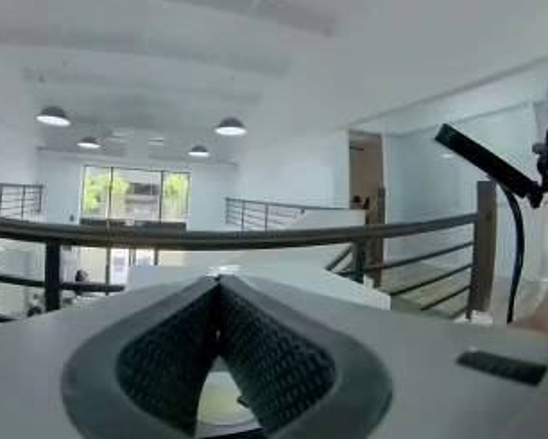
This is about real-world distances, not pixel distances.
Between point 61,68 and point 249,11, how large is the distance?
3.530 m

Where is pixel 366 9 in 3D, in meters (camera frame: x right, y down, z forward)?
(1.399, -2.716, 2.938)

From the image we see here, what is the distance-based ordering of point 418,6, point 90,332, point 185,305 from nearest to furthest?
point 90,332
point 185,305
point 418,6

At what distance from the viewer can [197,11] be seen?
2790 mm

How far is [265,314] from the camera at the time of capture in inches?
3.58

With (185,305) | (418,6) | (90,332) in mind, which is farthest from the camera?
(418,6)

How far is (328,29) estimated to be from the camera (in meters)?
3.334

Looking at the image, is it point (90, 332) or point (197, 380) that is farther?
point (197, 380)

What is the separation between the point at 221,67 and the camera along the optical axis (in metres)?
4.005

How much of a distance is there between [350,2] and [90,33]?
12.731 feet

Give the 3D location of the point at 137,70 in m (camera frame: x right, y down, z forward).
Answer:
(-2.366, -2.522, 3.798)

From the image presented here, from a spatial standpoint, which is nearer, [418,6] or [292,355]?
[292,355]

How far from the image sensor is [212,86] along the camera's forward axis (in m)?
4.570

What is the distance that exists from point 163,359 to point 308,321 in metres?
0.046

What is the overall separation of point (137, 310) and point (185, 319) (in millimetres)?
18

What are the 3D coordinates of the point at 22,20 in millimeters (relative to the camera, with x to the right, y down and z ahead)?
(-3655, -2702, 2146)

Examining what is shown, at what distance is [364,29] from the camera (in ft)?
10.944

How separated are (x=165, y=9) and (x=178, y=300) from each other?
4.021 m

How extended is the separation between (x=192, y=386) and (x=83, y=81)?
18.042 ft

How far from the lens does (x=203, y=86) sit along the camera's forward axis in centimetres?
454.1

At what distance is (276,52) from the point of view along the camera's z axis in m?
3.810

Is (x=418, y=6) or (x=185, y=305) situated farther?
(x=418, y=6)

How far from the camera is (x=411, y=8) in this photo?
9.291 feet
